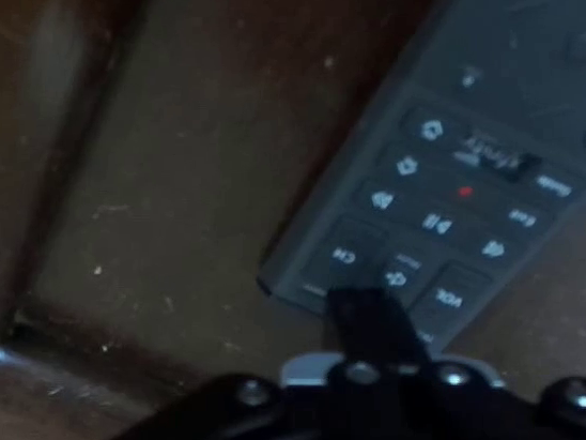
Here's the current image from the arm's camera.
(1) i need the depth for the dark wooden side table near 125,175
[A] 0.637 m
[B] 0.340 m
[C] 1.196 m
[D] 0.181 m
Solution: [D]
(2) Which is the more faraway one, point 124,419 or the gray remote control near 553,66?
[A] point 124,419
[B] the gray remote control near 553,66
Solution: [A]
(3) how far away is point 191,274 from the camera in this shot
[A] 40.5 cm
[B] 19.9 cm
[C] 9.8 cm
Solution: [B]
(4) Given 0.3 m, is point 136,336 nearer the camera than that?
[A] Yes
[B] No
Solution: [A]
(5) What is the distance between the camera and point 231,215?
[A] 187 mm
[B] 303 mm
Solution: [A]
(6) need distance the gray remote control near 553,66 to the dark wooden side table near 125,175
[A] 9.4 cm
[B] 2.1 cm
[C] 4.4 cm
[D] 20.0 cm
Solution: [A]
